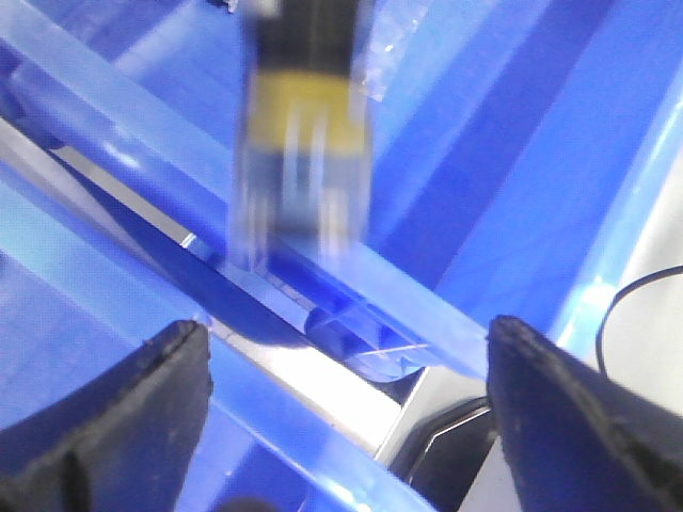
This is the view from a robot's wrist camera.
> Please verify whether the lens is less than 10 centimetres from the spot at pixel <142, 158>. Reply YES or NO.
NO
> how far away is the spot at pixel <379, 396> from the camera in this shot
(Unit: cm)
32.2 centimetres
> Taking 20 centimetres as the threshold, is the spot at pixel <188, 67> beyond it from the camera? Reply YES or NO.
YES
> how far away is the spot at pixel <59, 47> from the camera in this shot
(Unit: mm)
187 millimetres
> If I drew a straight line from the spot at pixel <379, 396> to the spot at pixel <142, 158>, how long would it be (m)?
0.204 metres
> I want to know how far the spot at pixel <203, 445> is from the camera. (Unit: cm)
31.1 centimetres
